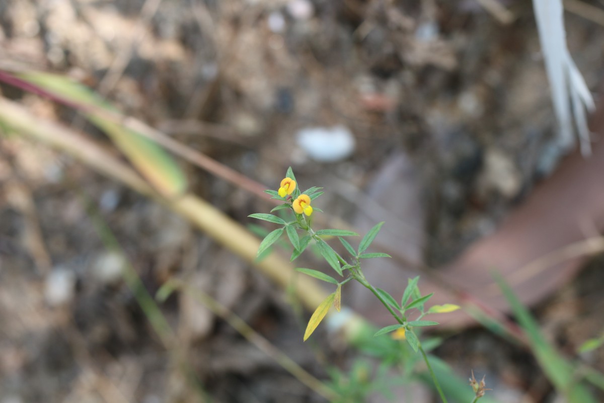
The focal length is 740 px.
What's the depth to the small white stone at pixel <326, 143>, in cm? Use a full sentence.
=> The small white stone at pixel <326, 143> has a depth from the camera of 28.9 centimeters.
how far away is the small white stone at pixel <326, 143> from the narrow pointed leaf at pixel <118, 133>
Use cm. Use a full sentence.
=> The distance separating the narrow pointed leaf at pixel <118, 133> and the small white stone at pixel <326, 143> is roughly 8.9 centimeters.
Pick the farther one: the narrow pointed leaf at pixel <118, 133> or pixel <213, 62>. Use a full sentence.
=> From the camera's viewpoint, the farther of the narrow pointed leaf at pixel <118, 133> and pixel <213, 62> is pixel <213, 62>.
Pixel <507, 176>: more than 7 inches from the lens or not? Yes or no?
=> Yes.
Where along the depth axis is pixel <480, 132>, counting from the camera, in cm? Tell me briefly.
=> In camera coordinates, pixel <480, 132> has a depth of 28.0 centimeters.
